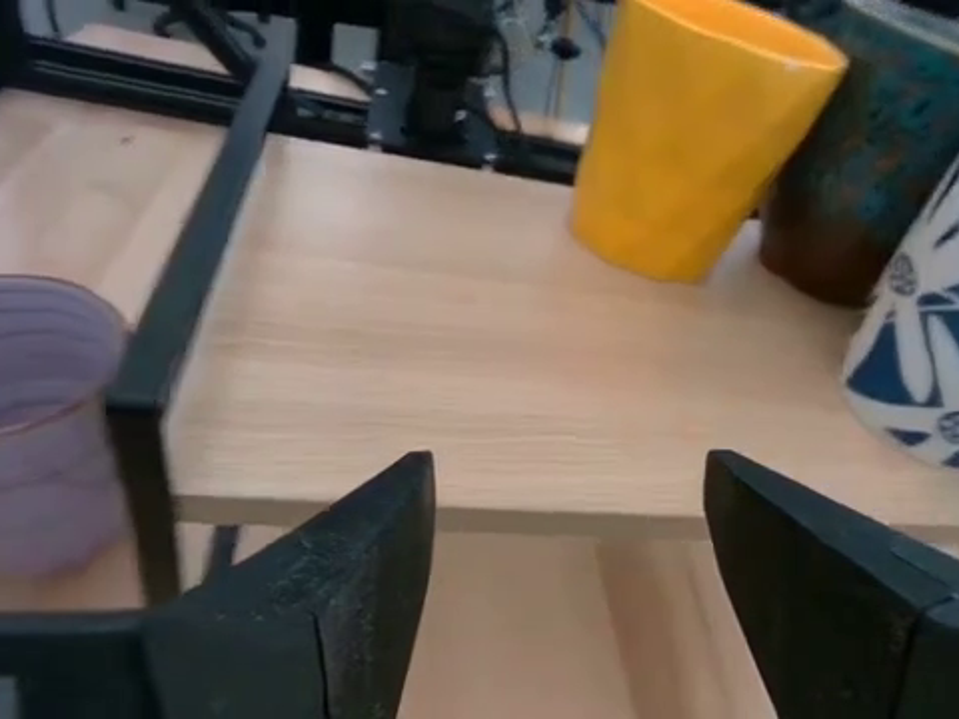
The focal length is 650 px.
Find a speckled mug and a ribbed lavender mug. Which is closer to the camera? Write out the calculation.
Speckled mug: at (932, 76), depth ≈ 22.8 cm
Ribbed lavender mug: at (4, 346), depth ≈ 25.2 cm
Comparison: 22.8 < 25.2
Closer: speckled mug
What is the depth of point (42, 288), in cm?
25.0
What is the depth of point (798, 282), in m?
0.304
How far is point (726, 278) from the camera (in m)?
0.302
